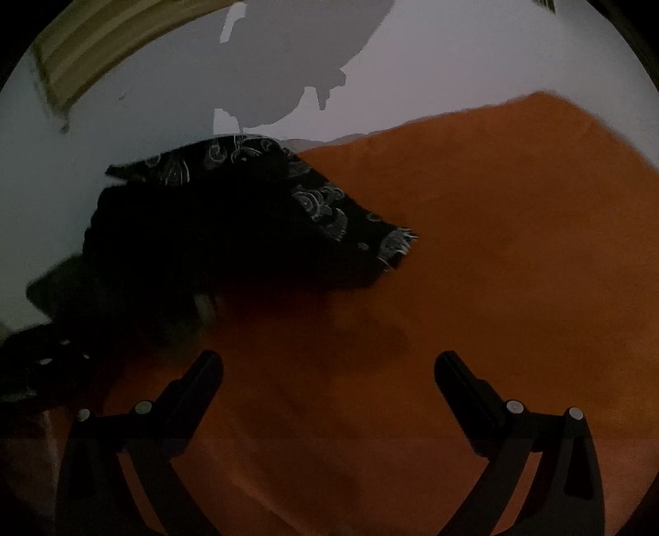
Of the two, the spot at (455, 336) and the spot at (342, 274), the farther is the spot at (342, 274).
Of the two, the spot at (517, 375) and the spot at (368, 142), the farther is the spot at (368, 142).
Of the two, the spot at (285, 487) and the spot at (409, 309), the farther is the spot at (409, 309).
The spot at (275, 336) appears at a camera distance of 28.6 cm.
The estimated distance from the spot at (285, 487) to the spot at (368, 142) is 55.7 cm.
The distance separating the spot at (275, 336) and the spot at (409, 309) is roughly 15.6 cm.
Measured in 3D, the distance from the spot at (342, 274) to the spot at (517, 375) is 23.5 cm.
